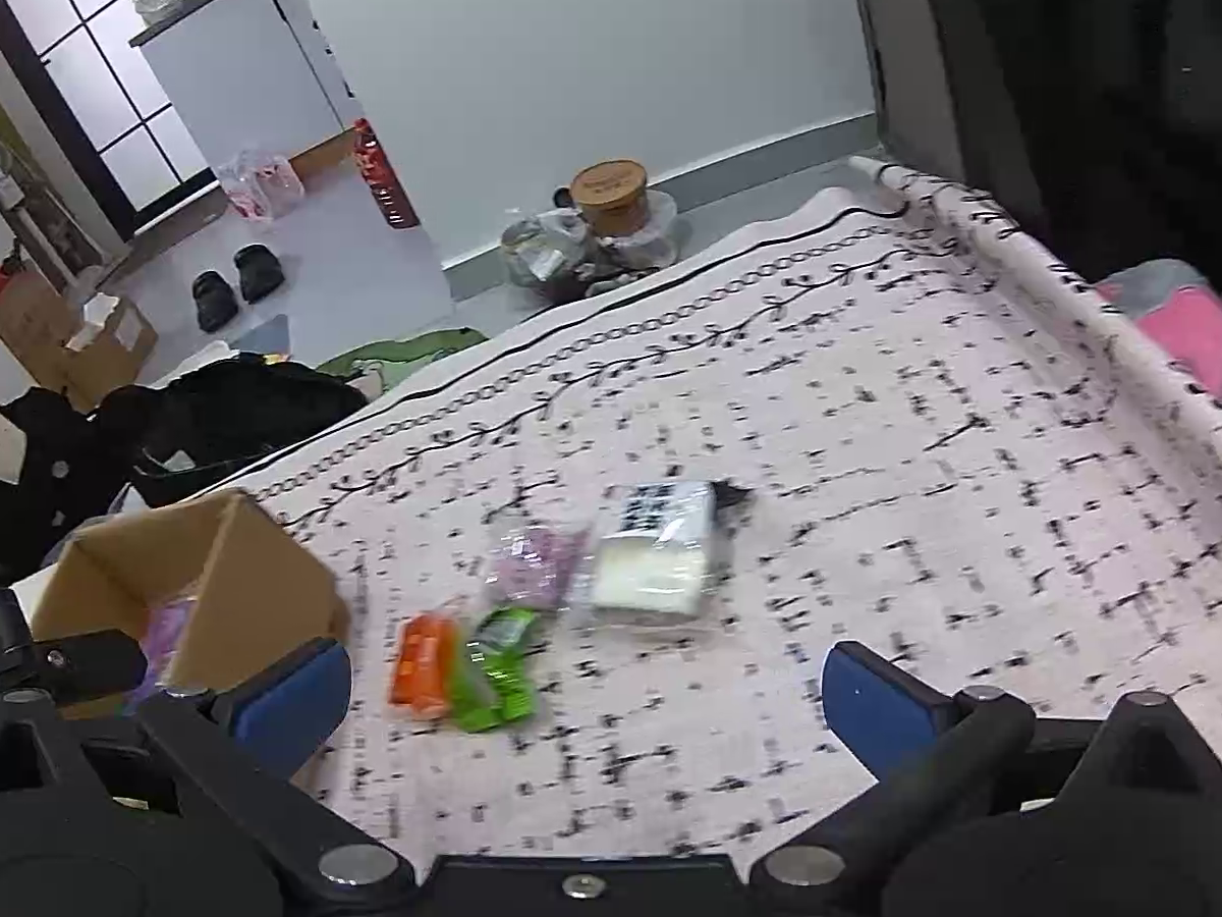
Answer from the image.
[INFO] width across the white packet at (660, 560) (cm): 5.3
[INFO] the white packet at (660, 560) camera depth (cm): 29.9
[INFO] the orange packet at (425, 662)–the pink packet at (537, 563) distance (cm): 6.5
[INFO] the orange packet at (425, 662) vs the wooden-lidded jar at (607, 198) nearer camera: orange packet
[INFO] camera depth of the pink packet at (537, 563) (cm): 32.8
